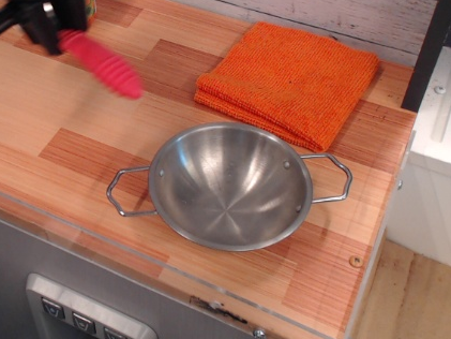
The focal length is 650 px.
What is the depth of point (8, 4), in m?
0.414
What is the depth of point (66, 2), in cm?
44.0
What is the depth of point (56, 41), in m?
0.437
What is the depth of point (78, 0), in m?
0.433
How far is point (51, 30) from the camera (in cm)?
42.9
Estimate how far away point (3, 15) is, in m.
0.407
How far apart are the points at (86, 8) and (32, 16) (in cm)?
4.5
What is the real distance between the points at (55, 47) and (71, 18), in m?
0.027
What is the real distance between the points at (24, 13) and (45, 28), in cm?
1.8
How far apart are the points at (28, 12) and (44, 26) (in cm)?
1.7
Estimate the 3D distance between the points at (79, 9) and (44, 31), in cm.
3.1
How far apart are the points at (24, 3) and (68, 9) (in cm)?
4.6
